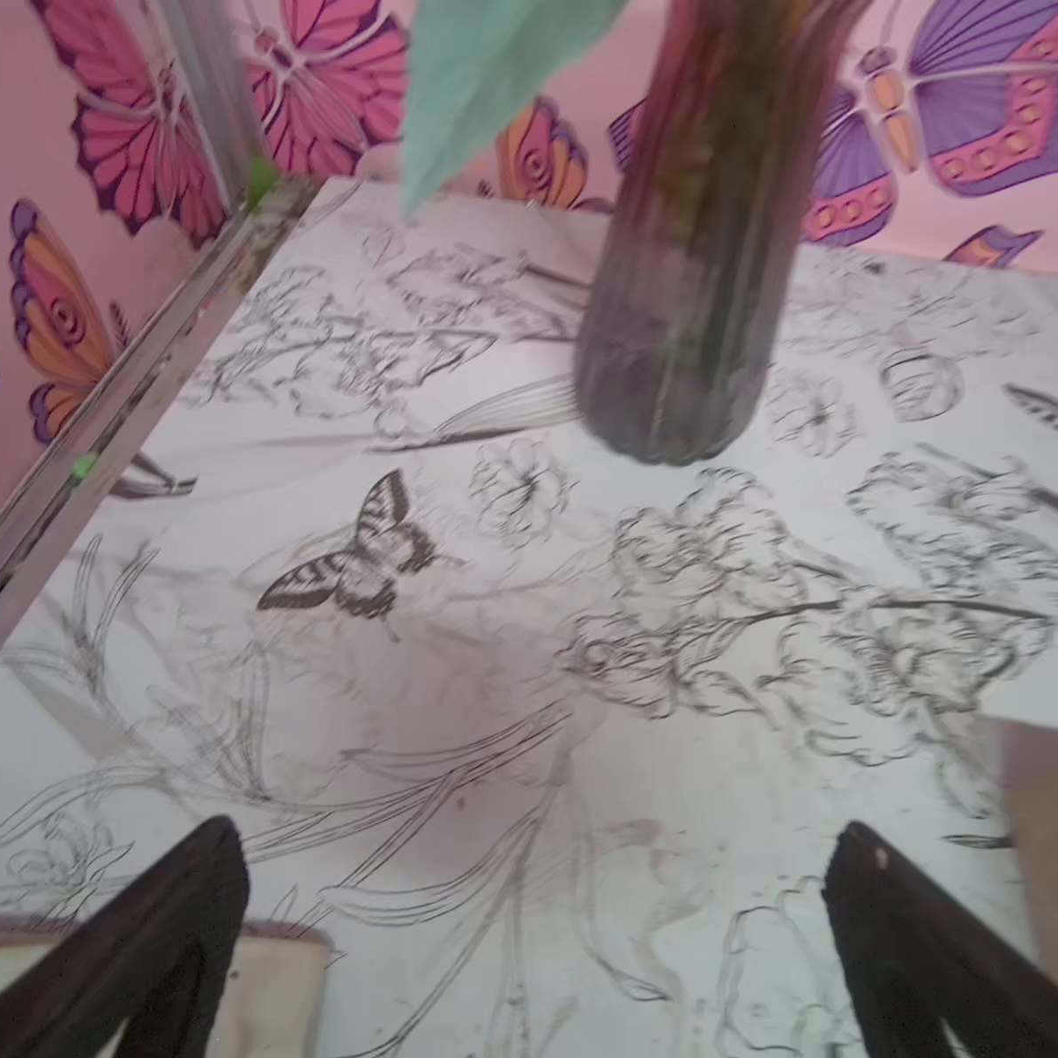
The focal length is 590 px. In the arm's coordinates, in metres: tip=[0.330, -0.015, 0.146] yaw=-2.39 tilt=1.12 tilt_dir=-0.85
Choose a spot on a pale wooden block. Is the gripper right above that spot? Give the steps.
Pale wooden block: pixel (276, 979)
Going straight down, the gripper lands at: (520, 929)
Error right in the image ~ -0.077 m
Error up in the image ~ -0.013 m
Image right, in the arm's axes = (cos(yaw), sin(yaw)) = (cos(-2.39), sin(-2.39)) = (-0.731, -0.683)
Image up, in the arm's axes = (-sin(yaw), cos(yaw)) = (0.683, -0.731)
Move = error right * image right + error up * image up = -0.077 * (-0.731, -0.683) + (-0.013) * (0.683, -0.731) = (0.047, 0.062) m
Target = tip + move = (0.330, -0.015) + (0.047, 0.062) = (0.377, 0.047) m
Length of the move = sqrt(0.047**2 + 0.062**2) = 0.078 m
Lined up (within 0.02 m)? 0.078 >= 0.02, so no
